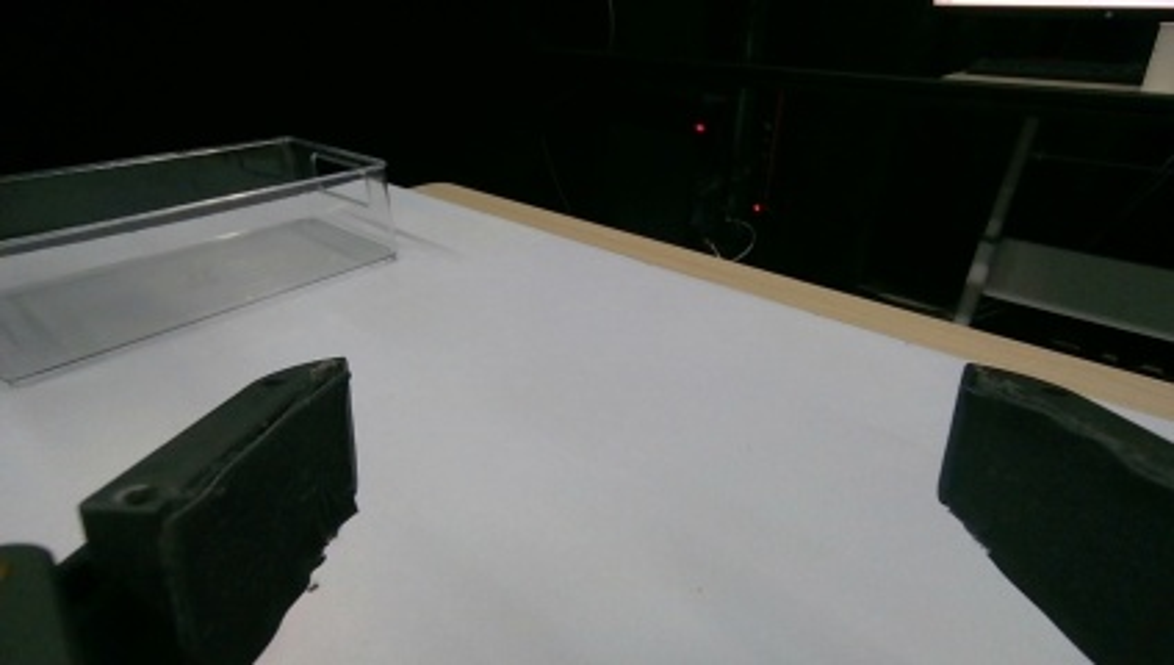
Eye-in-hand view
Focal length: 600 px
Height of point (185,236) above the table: 6.4 centimeters
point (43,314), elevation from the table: 2.8 centimeters
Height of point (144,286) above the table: 3.4 centimeters
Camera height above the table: 18.6 centimeters
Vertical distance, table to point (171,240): 6.2 centimeters
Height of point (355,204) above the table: 5.5 centimeters
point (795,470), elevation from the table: 0.0 centimeters
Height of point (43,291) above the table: 4.1 centimeters
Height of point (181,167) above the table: 7.2 centimeters
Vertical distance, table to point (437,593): 0.0 centimeters
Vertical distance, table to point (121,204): 5.1 centimeters
